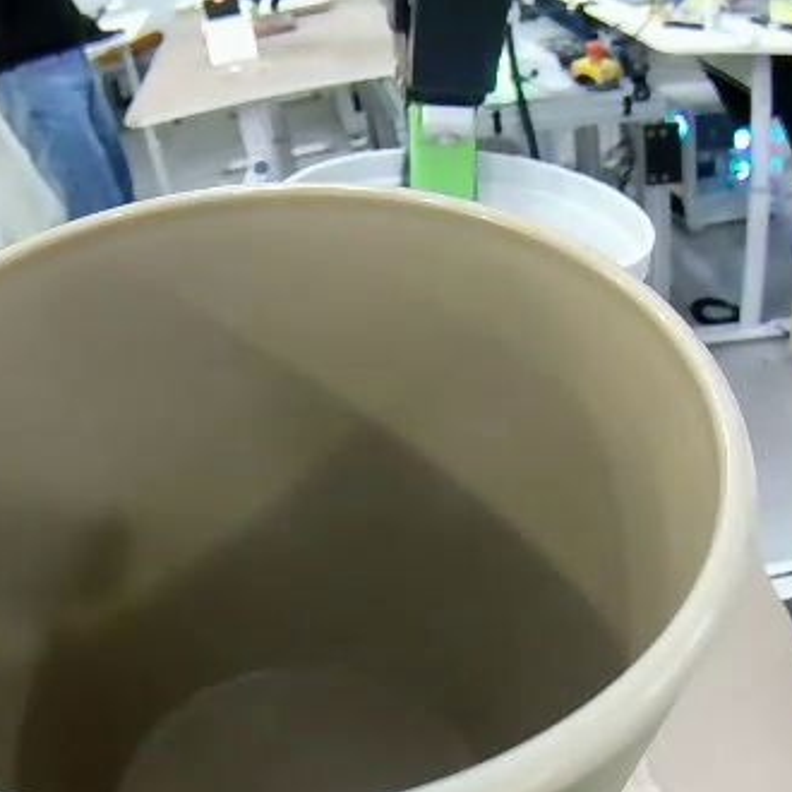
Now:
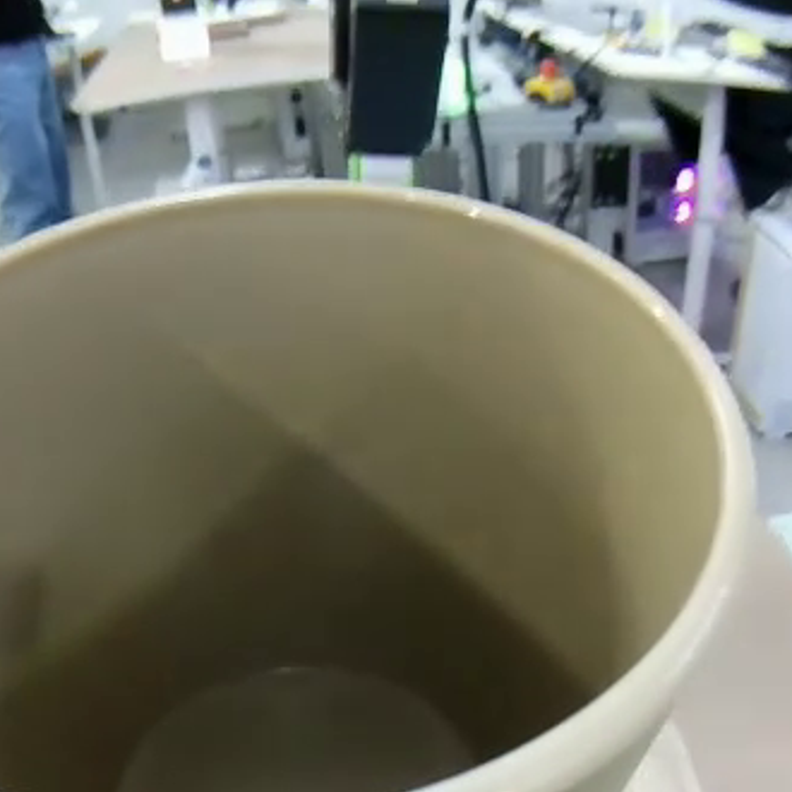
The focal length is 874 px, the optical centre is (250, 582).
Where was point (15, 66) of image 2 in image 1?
[60, 76]
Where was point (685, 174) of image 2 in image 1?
[741, 133]
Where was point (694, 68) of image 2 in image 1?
[738, 39]
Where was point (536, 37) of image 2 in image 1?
[582, 9]
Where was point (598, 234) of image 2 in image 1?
[655, 210]
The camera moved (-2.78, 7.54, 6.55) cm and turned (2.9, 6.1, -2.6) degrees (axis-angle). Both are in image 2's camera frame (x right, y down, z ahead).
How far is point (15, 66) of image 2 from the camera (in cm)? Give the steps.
In image 1: (60, 76)
Lens distortion: too large to triangulate
Depth by eye ≈ 192.4 cm
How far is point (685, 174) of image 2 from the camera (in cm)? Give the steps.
In image 1: (741, 133)
Lens distortion: too large to triangulate
Depth by eye ≈ 234.1 cm
